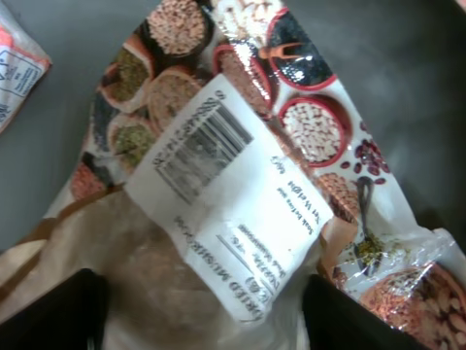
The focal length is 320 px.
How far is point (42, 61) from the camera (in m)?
0.10
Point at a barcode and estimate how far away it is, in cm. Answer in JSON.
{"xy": [187, 161], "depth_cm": 8.0}
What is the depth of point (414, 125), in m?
0.12
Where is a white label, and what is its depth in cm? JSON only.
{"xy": [11, 71], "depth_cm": 9.1}
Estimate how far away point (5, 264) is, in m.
0.11
